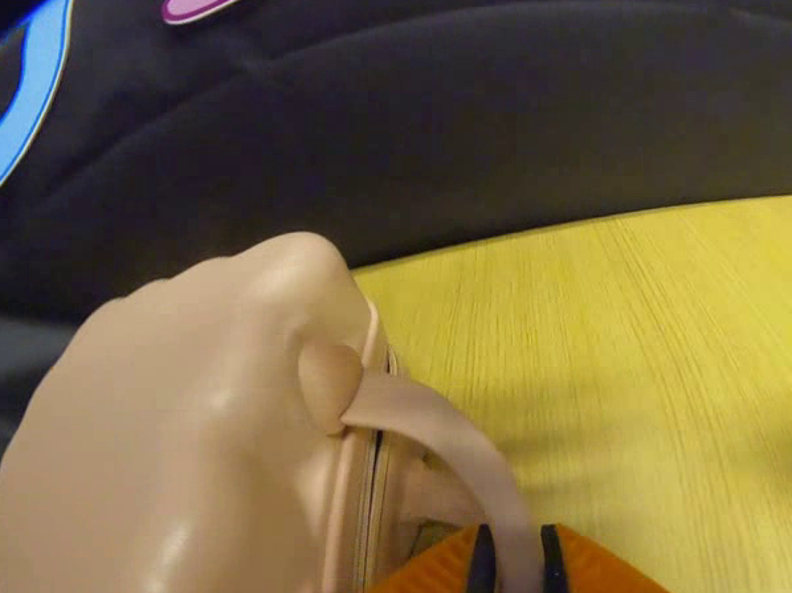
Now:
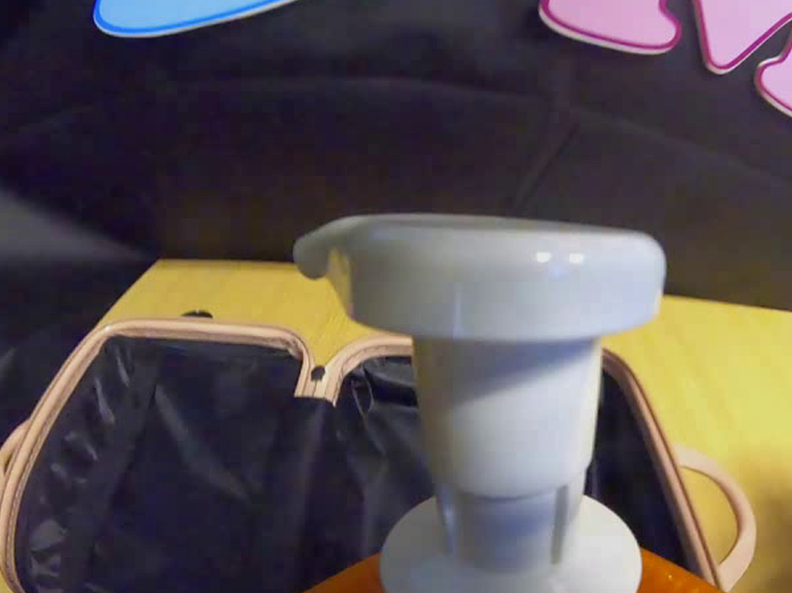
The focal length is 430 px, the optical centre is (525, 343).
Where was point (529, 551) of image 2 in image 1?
moved
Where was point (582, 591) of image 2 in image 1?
moved
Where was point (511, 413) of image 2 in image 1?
moved
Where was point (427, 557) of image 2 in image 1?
moved
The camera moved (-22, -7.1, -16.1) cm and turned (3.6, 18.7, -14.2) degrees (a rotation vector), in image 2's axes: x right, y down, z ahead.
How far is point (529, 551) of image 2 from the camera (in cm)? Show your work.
Same point in image 1: it moved, so can't triangulate
Depth by eye ~ 6.6 cm
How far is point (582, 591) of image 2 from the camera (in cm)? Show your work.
Same point in image 1: it moved, so can't triangulate
Depth by eye ~ 6.7 cm
